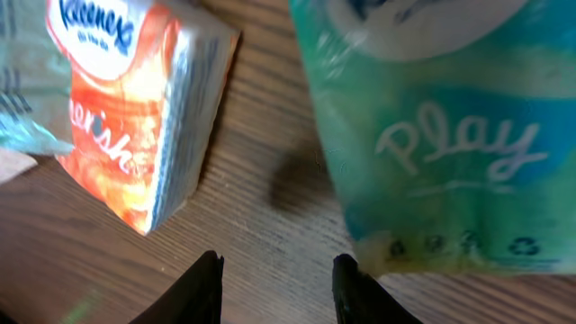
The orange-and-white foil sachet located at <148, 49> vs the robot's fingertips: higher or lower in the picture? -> higher
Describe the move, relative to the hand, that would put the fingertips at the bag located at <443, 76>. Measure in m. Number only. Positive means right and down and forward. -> (0.031, -0.063, -0.014)
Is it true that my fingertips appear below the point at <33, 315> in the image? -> no
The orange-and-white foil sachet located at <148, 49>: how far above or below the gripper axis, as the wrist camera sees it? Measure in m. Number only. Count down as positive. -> -0.066
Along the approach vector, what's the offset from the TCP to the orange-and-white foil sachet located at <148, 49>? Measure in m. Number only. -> 0.006
